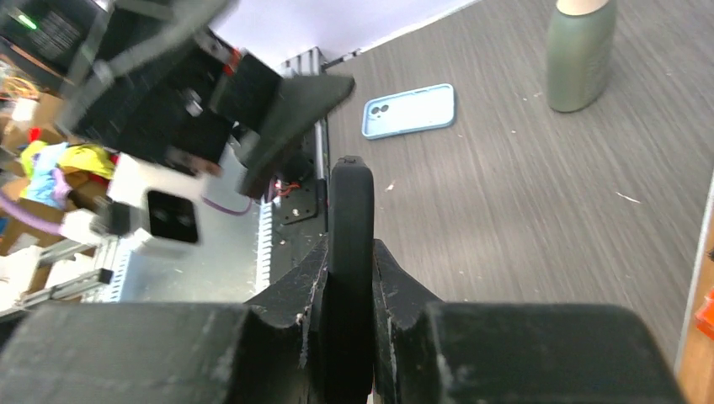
distance from camera to the surface at [427, 292]?
A) 9 cm
B) 14 cm
C) 3 cm
D) 5 cm
Answer: A)
distance from camera to the surface at [672, 122]?
A) 410 cm
B) 192 cm
C) 90 cm
D) 42 cm
Answer: D)
Give me the depth of the surface at [121, 99].
A) 19 cm
B) 41 cm
Answer: A)
Give me the range from the camera to the surface at [208, 98].
A) 11 cm
B) 38 cm
C) 17 cm
D) 25 cm
Answer: D)
How much distance separates the camera from the surface at [635, 268]?
A) 38 cm
B) 26 cm
C) 17 cm
Answer: A)
Could you estimate how far the surface at [28, 136] is from the camera?
A) 68 cm
B) 167 cm
C) 263 cm
D) 106 cm
Answer: C)
How far are the surface at [28, 136] and the surface at [121, 99] from each other?
A) 711 cm
B) 337 cm
Answer: B)
